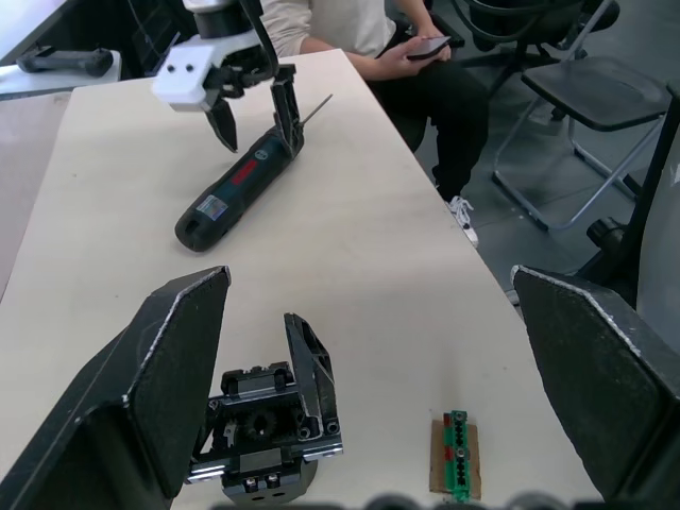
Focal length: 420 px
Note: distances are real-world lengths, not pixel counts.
Pixel (404, 446) and pixel (402, 73): distance? Answer: 84.0 cm
Depth check: is pixel (404, 446) in front of pixel (643, 490) from the camera's point of view? Answer: no
Pixel (60, 315) and pixel (643, 490): distance? Answer: 36.7 cm
